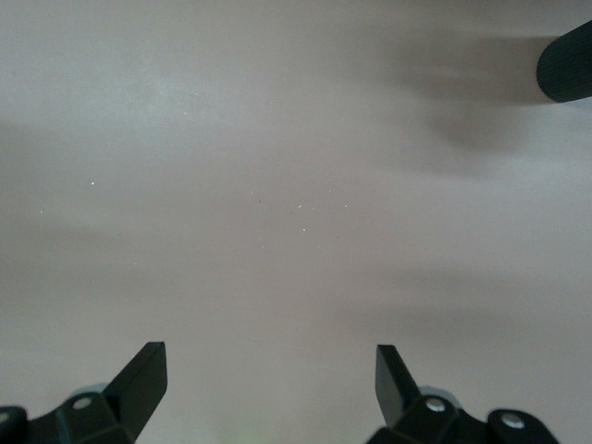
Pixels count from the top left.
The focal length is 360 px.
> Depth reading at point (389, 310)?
Approximately 60 centimetres.
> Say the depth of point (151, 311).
It's 61 centimetres away.
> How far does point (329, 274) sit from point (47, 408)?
The distance is about 57 centimetres.
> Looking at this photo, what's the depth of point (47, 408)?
Close to 65 centimetres.
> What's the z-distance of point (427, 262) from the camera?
Around 59 centimetres.
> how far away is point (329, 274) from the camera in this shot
59 centimetres.
